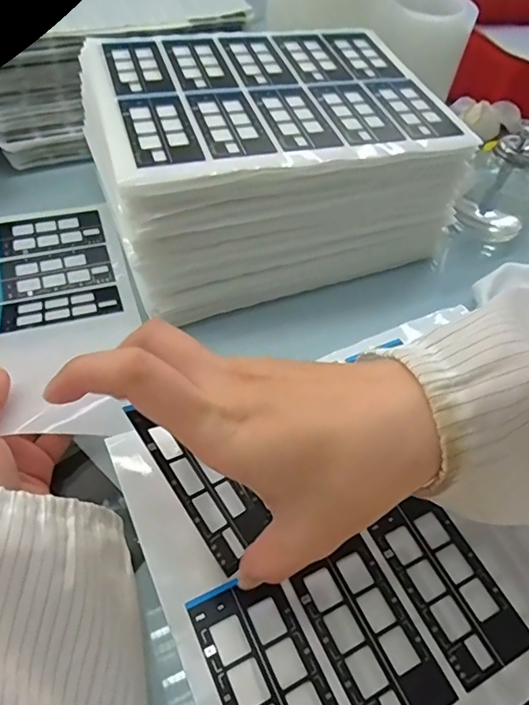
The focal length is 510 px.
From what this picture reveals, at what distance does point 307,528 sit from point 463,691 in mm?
123

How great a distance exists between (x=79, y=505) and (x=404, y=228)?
332 millimetres

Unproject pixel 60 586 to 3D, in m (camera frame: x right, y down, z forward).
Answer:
(-0.090, 0.103, 0.225)

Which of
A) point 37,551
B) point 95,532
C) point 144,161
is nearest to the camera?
point 37,551

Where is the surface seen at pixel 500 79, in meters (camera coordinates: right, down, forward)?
(0.265, -0.307, 0.573)

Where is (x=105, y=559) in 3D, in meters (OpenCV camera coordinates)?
(-0.078, 0.101, 0.249)

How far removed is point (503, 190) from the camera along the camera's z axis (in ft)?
1.552

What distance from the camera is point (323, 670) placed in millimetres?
233

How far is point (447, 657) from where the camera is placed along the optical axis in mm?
241

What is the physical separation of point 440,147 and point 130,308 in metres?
0.261

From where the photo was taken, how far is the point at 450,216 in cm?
45.1

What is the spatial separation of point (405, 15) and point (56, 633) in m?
0.610

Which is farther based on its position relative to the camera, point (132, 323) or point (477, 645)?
point (132, 323)

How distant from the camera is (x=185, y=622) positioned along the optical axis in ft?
0.780

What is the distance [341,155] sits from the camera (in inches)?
14.23

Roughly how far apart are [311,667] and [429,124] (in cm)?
37.7

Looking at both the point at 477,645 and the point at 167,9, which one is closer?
the point at 477,645

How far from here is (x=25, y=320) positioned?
14.81 inches

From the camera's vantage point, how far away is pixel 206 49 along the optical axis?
1.442 ft

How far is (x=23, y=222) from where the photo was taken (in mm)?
455

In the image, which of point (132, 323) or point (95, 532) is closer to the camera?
point (95, 532)

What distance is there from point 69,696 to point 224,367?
0.150 metres

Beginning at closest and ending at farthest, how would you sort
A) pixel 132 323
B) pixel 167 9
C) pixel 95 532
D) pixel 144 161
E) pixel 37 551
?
pixel 37 551 → pixel 95 532 → pixel 144 161 → pixel 132 323 → pixel 167 9
